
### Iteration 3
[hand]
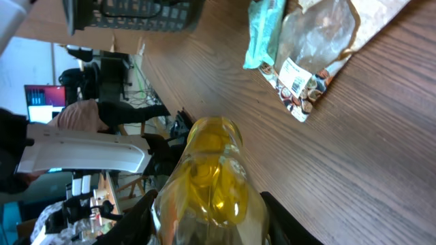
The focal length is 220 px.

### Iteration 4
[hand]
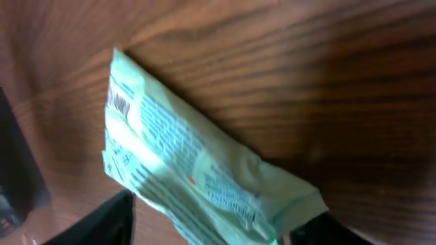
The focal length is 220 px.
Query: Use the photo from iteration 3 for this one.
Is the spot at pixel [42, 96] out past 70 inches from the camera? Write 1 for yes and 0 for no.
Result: 1
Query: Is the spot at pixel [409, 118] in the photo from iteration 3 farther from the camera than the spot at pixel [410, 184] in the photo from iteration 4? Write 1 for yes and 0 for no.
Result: 1
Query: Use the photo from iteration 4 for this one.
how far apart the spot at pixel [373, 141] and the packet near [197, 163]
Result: 2.7 inches
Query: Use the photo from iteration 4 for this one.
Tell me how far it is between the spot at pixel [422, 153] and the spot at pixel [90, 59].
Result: 7.4 inches
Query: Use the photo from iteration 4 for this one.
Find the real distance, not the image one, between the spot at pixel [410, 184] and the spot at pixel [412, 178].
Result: 0.1 inches
